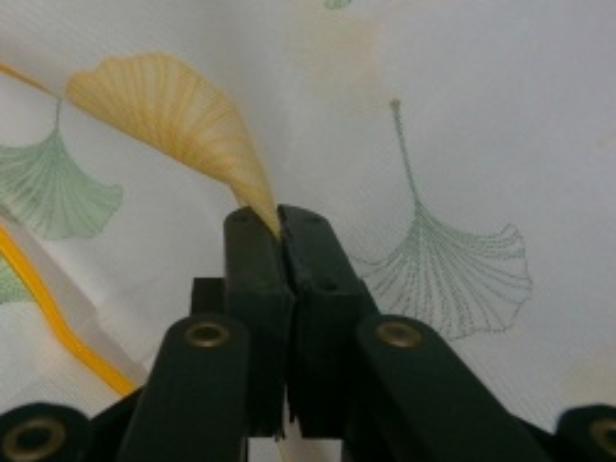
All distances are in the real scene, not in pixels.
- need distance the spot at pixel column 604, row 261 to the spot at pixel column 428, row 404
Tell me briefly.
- My estimate is 134 mm.
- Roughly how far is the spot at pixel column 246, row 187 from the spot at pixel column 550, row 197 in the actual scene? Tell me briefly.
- I get 97 mm.
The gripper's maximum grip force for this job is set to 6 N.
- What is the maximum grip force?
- The maximum grip force is 6 N.
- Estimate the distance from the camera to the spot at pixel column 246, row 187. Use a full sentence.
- The camera is 143 mm from the spot at pixel column 246, row 187.
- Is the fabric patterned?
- Yes, it has a leaf print.
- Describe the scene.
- A dark gripper with its two jaws close together is in front of a pale fabric. The fabric is printed with green and yellow ginkgo-like leaves, and a yellow-orange strip runs along the left side.
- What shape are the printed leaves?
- Fan
